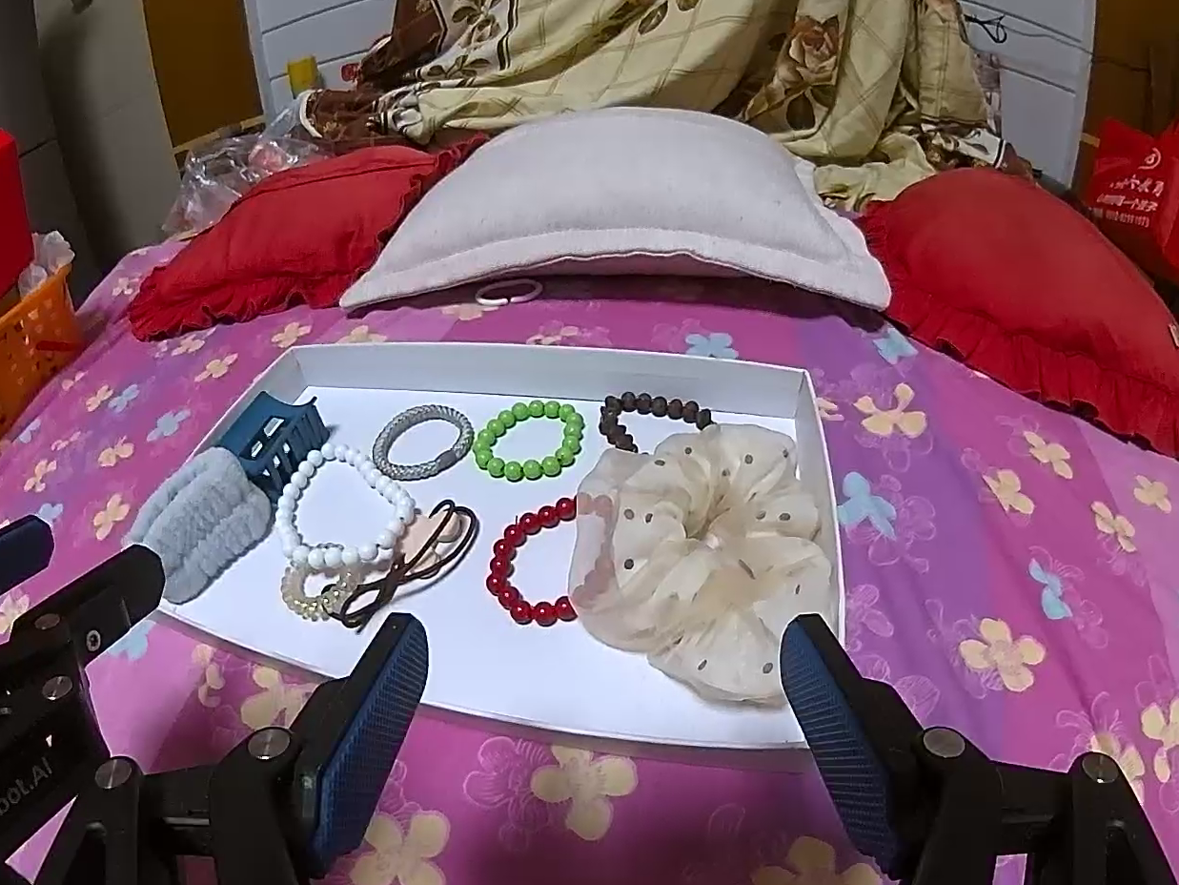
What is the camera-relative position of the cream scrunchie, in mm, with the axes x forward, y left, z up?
(223, -40, -32)
